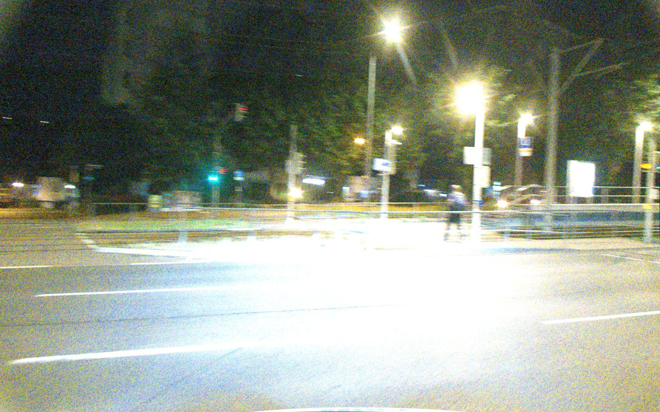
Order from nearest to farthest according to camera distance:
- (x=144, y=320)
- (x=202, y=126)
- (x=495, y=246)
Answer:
(x=144, y=320)
(x=495, y=246)
(x=202, y=126)

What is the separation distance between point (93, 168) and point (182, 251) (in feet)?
114

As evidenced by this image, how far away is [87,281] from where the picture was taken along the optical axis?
8916mm

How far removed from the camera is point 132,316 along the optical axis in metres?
6.68

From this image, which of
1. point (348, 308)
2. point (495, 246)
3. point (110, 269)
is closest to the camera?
point (348, 308)

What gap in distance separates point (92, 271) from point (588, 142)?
44445mm

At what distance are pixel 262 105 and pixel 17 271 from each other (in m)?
34.3

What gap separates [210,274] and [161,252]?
3.24m

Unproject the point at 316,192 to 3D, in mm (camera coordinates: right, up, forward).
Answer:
(-1840, 970, 53362)

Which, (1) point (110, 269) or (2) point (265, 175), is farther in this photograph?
(2) point (265, 175)

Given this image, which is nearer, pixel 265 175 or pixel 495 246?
pixel 495 246

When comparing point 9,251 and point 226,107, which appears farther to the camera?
point 226,107

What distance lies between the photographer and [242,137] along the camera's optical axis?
43583 millimetres

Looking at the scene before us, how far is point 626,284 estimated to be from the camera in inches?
388

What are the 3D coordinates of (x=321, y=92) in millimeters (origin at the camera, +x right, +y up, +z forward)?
(-1062, 8014, 42416)

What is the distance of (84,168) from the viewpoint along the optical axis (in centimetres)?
4286

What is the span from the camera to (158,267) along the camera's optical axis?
34.5 ft

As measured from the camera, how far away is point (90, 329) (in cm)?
605

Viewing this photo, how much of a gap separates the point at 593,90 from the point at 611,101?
174cm

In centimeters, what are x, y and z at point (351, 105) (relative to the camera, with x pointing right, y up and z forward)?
(123, 720, 4309)

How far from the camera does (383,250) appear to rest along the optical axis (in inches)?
515

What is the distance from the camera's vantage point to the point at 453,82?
41.2 meters

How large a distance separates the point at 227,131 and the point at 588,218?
27.6 meters
